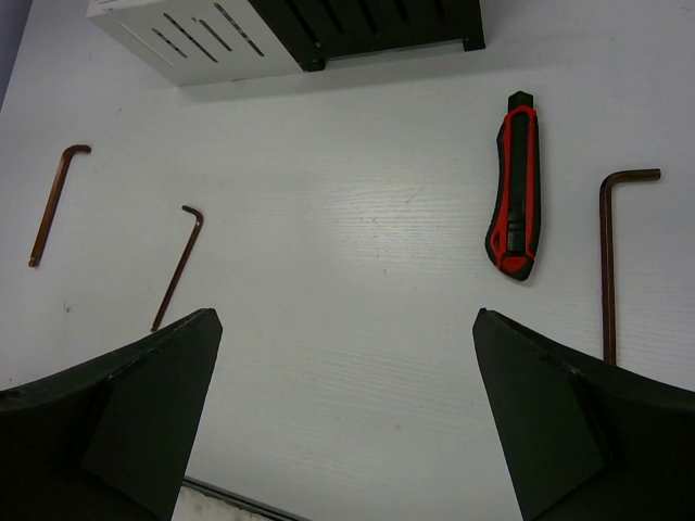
**Question:** Should the photographer's focus distance for the brown hex key at (631, 176) be set nearer or farther compared with that for the copper hex key at (187, 208)?
**Answer:** Nearer

**Question:** In the horizontal range covered by the copper hex key at (187, 208) and the brown hex key at (631, 176), is the brown hex key at (631, 176) at the right or left end?
**Answer:** Right

**Question:** In an unaltered print of this photo, which half, left or right, should you tell a friend to check for the brown hex key at (631, 176)?
**Answer:** Right

**Question:** In a depth map from this camera where larger values mean farther, would the copper hex key at (187, 208) have a smaller value than the brown hex key at (631, 176)?
**Answer:** No

